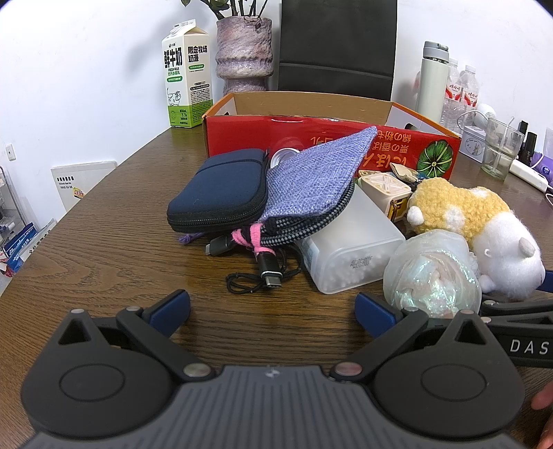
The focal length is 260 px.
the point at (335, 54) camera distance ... 443 mm
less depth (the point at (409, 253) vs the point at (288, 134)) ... The point at (409, 253)
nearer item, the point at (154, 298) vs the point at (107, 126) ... The point at (154, 298)
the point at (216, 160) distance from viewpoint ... 220 mm
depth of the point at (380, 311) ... 106 mm
